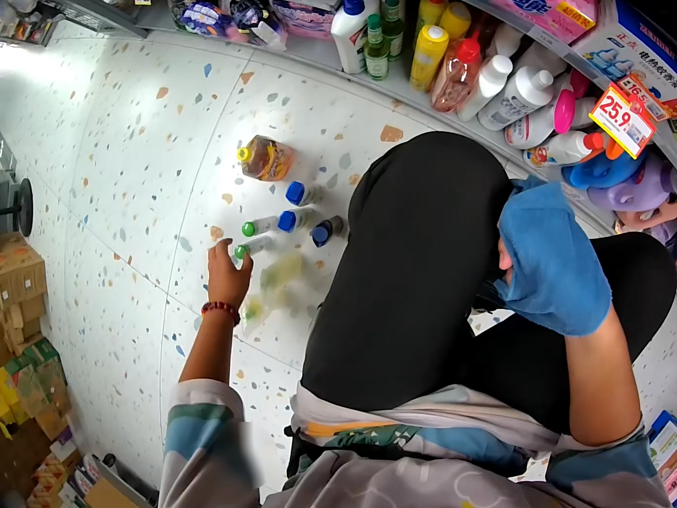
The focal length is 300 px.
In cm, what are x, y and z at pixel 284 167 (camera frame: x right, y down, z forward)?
(-13.8, -20.9, 71.0)

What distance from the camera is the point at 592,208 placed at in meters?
0.554

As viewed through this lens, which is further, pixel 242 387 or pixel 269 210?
pixel 242 387

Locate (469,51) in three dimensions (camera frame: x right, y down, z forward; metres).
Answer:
(0.191, -0.318, 0.356)

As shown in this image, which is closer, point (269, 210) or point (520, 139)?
point (520, 139)

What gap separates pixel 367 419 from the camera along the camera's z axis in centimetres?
30.9

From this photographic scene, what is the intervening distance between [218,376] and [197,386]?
0.146ft

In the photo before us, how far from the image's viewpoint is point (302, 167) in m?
0.749

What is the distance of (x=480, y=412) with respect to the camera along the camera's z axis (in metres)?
0.289

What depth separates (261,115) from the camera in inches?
29.17

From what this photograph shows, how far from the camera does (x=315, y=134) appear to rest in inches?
28.75

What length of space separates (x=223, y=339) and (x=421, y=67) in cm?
57.7

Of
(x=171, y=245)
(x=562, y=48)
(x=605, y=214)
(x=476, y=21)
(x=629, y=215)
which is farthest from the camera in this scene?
(x=171, y=245)

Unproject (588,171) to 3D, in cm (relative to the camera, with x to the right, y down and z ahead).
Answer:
(56.1, -19.1, 48.8)

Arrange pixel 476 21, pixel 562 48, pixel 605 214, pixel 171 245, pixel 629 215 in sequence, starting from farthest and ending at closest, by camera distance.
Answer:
pixel 171 245, pixel 605 214, pixel 629 215, pixel 476 21, pixel 562 48

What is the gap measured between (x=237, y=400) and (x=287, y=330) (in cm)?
48.6

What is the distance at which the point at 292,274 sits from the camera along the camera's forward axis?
758 millimetres

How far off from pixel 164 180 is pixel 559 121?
1.020 metres

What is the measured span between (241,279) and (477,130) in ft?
1.971

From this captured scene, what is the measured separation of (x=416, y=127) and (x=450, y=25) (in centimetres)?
32.7

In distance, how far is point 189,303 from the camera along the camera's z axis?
2.881 feet

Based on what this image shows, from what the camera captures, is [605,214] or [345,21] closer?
[345,21]

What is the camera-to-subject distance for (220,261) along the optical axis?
52.8cm
